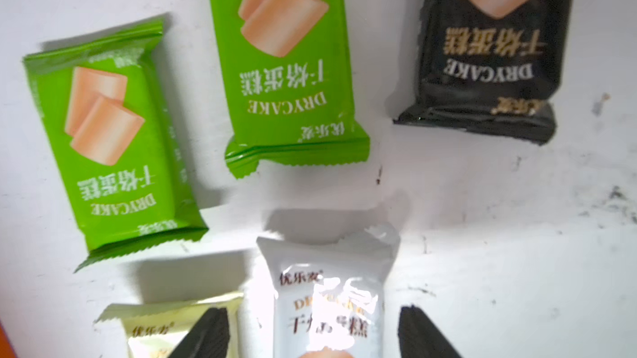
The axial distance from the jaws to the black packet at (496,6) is 4 centimeters.
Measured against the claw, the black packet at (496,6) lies right.
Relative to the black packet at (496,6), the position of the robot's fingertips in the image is lower.
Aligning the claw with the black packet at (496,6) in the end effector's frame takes 6 centimeters to the right and 8 centimeters up.
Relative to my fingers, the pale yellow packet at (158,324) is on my left.
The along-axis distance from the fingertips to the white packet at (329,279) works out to 2 centimeters.
